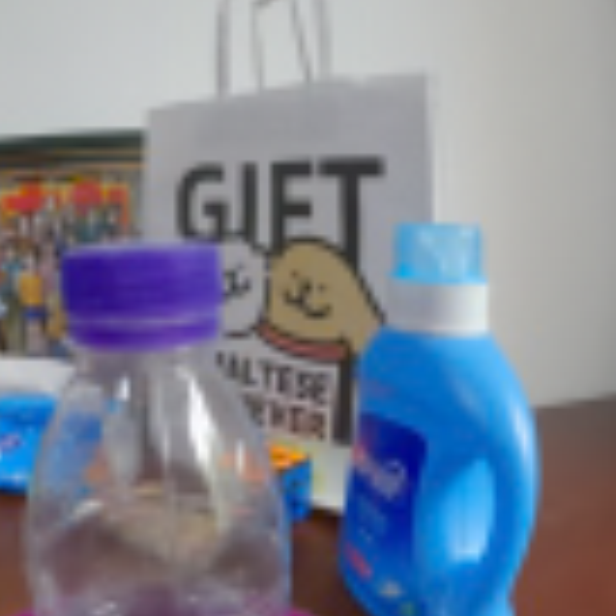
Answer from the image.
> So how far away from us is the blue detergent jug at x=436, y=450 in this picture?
approximately 29.2 centimetres
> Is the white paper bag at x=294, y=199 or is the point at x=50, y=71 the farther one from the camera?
the point at x=50, y=71
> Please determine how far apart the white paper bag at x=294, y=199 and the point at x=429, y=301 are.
approximately 19.3 centimetres
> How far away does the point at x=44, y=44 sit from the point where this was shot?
approximately 65.1 centimetres
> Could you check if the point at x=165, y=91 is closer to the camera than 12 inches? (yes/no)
no
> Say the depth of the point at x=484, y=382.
approximately 28.1 centimetres
